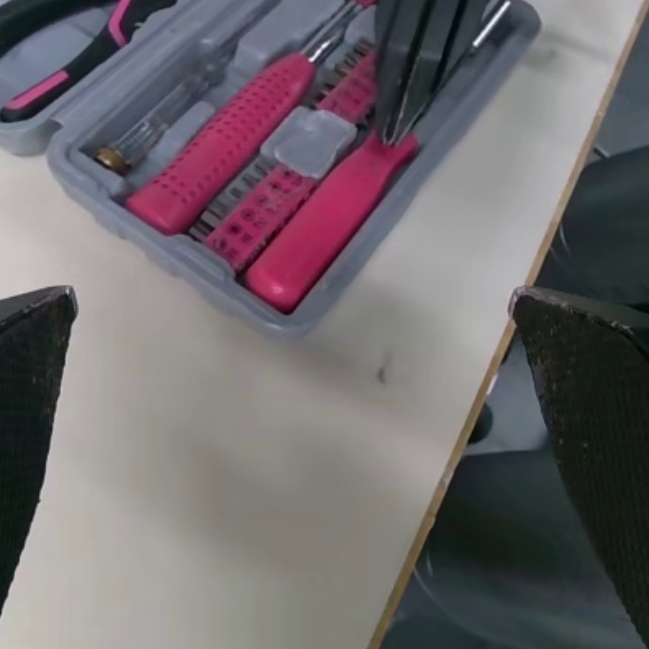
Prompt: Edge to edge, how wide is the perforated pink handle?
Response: 2.3 centimetres

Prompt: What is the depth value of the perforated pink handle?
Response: 25.1 centimetres

